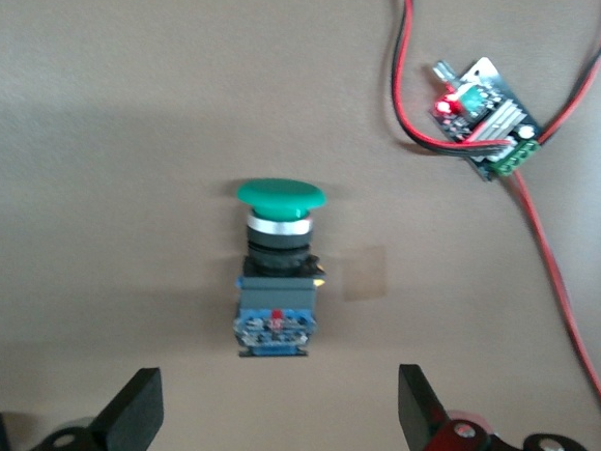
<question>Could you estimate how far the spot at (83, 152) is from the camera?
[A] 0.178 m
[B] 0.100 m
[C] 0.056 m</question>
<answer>[A] 0.178 m</answer>
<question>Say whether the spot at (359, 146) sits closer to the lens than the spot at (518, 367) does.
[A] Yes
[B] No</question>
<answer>[A] Yes</answer>
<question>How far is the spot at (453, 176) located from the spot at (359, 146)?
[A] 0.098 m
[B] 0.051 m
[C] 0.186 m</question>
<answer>[B] 0.051 m</answer>
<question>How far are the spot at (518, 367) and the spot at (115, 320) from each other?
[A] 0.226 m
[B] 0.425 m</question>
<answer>[A] 0.226 m</answer>
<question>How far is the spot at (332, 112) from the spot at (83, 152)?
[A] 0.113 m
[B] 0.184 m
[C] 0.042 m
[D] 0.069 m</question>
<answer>[A] 0.113 m</answer>
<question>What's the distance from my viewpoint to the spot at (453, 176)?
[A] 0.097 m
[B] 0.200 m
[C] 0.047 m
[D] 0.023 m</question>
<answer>[B] 0.200 m</answer>
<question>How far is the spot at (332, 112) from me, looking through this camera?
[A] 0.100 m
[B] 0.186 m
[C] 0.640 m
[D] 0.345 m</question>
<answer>[B] 0.186 m</answer>
